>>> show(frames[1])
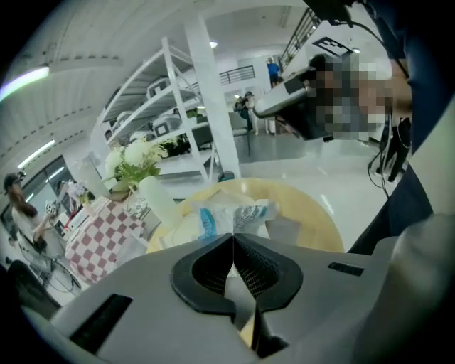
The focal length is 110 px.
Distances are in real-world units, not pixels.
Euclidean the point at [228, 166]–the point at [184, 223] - 1.41 meters.
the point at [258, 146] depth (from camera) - 2.32 meters.
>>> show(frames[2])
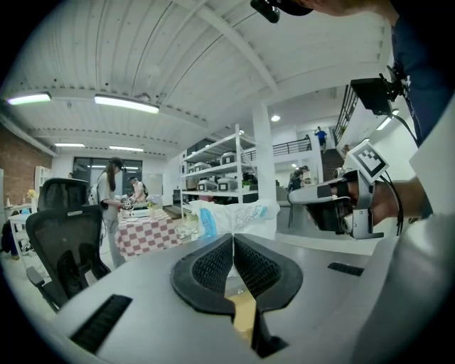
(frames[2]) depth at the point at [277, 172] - 7.12 meters.
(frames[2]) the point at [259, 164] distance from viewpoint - 1.76 meters.
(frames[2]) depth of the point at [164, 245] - 1.06 meters.
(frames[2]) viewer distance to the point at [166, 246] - 1.07 meters.
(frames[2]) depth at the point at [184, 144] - 3.87 meters.
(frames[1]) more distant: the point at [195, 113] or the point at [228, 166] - The point at [228, 166].
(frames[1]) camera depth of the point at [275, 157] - 1.72 meters.
